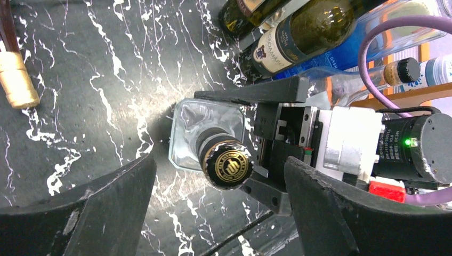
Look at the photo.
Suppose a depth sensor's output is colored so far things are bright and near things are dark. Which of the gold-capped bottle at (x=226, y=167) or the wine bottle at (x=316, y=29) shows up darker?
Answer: the gold-capped bottle
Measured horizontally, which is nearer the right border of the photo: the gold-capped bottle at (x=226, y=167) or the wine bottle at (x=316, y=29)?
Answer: the wine bottle
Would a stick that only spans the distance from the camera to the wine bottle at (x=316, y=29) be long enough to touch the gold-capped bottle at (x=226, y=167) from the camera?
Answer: yes
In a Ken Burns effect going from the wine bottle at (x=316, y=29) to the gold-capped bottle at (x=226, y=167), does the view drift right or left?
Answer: left
